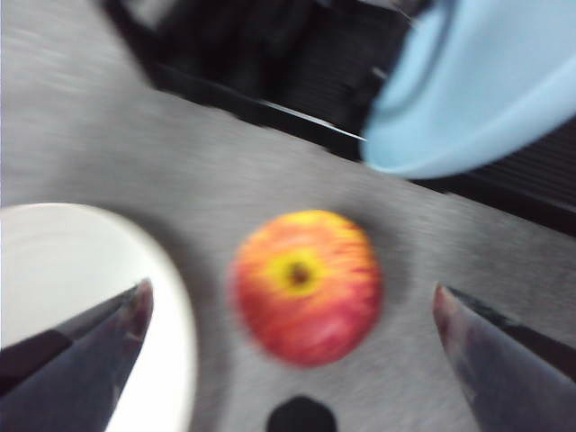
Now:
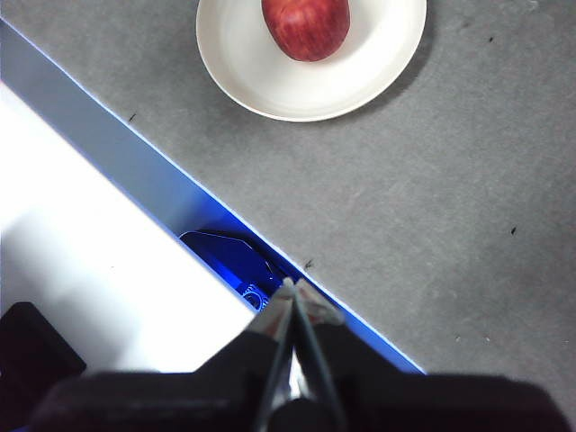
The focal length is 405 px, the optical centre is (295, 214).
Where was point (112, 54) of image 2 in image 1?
out of view
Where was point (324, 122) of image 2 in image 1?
out of view
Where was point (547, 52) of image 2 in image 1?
[407, 370]
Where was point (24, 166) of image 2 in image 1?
out of view
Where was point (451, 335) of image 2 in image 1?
out of view
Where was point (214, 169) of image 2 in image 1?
out of view
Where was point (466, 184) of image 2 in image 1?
out of view
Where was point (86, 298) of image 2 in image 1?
out of view
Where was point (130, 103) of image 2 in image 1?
out of view
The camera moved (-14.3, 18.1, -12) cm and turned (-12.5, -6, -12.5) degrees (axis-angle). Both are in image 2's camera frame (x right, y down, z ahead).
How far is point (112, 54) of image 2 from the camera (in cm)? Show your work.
Same point in image 1: out of view, so can't triangulate
Depth by eye ≈ 40.1 cm
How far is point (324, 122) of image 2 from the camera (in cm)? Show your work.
Same point in image 1: out of view, so can't triangulate
Depth by eye ≈ 35.8 cm
